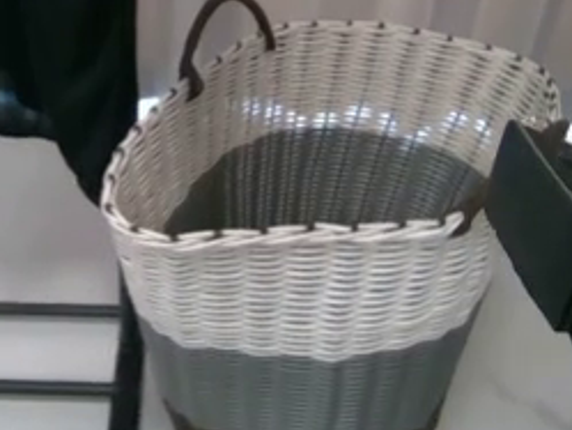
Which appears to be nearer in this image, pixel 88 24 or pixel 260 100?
pixel 88 24

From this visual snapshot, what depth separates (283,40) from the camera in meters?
0.83

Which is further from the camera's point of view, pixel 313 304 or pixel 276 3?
pixel 276 3

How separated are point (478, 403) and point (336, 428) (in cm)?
36.3

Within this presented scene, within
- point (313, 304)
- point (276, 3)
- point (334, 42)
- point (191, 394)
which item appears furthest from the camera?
point (276, 3)

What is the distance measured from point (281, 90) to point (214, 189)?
0.14 meters

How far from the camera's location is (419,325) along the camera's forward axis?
673 mm

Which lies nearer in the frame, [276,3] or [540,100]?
[540,100]

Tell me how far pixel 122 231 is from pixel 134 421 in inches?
17.05

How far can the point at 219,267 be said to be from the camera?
58.0 centimetres

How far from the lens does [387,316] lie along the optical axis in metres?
0.65

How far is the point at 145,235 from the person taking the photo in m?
0.56

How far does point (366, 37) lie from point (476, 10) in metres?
0.57

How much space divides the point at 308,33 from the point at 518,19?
0.67 meters

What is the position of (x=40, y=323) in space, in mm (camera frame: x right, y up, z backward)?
(-353, -156, -1041)

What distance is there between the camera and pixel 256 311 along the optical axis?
0.61 meters

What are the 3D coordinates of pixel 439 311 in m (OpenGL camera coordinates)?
(0.130, -0.082, -0.678)

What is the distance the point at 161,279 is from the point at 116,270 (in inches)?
22.09

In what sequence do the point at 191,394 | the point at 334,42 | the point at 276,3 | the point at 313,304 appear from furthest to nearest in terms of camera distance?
1. the point at 276,3
2. the point at 334,42
3. the point at 191,394
4. the point at 313,304

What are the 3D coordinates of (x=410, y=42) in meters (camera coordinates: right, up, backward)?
(0.141, 0.202, -0.883)

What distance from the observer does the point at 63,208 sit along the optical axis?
121.9 centimetres

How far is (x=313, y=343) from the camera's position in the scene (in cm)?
64.4

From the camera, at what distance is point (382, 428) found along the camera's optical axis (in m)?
0.76
